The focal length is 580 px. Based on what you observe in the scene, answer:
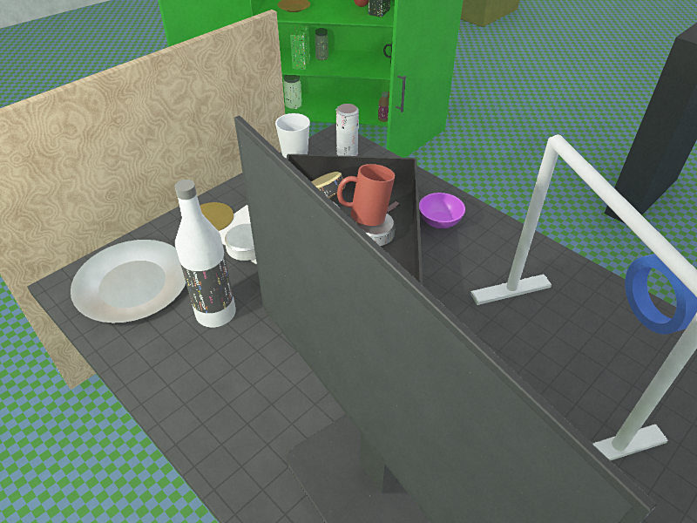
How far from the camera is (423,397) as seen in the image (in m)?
0.57

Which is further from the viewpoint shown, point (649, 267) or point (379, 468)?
point (379, 468)

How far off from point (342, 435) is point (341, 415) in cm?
4.2

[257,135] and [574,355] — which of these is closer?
[257,135]

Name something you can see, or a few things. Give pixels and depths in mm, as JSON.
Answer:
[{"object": "cup", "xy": [293, 138], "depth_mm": 1357}, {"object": "can", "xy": [347, 130], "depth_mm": 1390}, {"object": "monitor", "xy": [409, 383], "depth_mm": 587}]

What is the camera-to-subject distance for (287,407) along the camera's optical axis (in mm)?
963

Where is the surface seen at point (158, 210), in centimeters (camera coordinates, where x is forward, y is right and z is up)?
(160.5, -52.6, 14.1)

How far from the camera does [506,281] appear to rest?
3.822ft

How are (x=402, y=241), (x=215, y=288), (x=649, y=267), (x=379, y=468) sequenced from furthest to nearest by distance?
(x=402, y=241)
(x=215, y=288)
(x=379, y=468)
(x=649, y=267)

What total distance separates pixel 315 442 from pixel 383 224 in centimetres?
50.0

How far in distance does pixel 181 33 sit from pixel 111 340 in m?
1.52

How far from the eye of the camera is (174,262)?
1.18 m

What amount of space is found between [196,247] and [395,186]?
1.915ft

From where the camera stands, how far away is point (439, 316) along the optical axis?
19.02 inches

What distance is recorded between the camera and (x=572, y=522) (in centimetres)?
44.2

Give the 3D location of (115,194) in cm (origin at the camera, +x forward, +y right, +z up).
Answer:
(148.0, -59.4, 17.0)

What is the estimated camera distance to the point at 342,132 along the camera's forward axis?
1.40 metres

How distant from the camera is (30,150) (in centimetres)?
126.6
